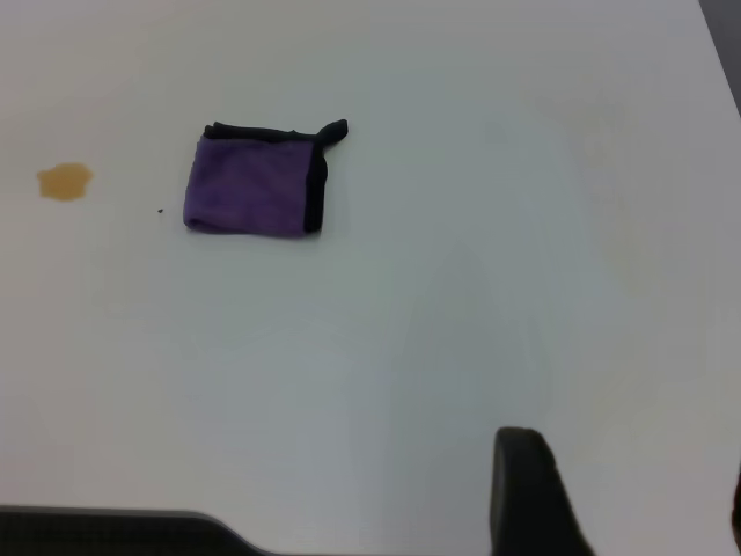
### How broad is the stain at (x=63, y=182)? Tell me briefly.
In reality, the stain at (x=63, y=182) is 3.9 cm wide.

